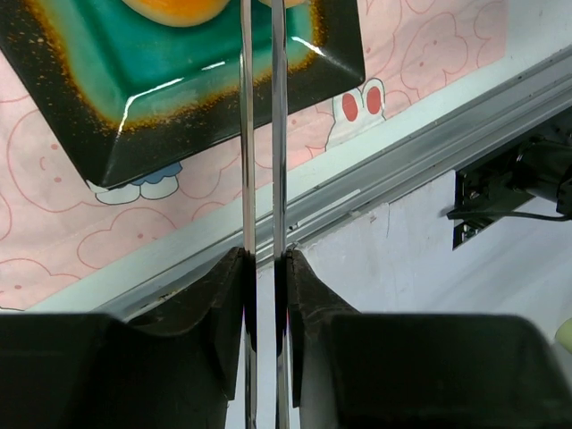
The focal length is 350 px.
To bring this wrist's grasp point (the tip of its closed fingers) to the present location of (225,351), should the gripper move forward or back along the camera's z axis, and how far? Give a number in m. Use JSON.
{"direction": "back", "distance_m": 0.051}

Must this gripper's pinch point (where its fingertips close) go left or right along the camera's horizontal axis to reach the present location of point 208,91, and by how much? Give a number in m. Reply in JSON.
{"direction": "left", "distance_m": 0.041}

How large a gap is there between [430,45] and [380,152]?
0.325 ft

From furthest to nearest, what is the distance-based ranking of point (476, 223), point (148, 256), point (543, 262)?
point (543, 262) > point (476, 223) > point (148, 256)

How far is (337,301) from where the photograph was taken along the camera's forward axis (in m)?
0.09

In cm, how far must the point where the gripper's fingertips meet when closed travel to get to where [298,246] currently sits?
19.0

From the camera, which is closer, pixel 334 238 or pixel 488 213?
pixel 334 238

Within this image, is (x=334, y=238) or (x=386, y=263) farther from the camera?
(x=386, y=263)

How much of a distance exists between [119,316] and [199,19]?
0.24 meters

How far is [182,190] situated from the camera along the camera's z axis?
0.27 metres

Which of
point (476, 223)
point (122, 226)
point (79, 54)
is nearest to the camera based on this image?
point (79, 54)

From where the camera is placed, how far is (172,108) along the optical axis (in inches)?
8.84

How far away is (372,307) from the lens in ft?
1.41

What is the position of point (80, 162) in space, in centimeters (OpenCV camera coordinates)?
(-11.8, -3.3, 20.7)

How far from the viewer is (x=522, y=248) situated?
53.4cm

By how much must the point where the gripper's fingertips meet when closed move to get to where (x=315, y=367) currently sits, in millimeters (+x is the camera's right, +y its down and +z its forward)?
(11, 5, -99)

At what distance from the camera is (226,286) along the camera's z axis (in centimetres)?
10.1

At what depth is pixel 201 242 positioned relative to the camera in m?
0.29

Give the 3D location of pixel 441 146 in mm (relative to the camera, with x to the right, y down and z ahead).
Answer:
(170, -76, 367)

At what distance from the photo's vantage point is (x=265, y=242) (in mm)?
326

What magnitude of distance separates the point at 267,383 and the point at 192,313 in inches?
14.48

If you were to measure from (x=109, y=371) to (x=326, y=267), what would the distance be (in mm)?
332

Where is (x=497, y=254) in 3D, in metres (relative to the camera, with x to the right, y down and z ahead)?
(0.320, 0.053, 0.510)

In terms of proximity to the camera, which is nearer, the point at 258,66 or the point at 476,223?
the point at 258,66

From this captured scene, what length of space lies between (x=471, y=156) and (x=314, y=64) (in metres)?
0.24

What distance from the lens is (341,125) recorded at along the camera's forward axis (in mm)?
298

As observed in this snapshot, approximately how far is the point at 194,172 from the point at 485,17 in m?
0.29
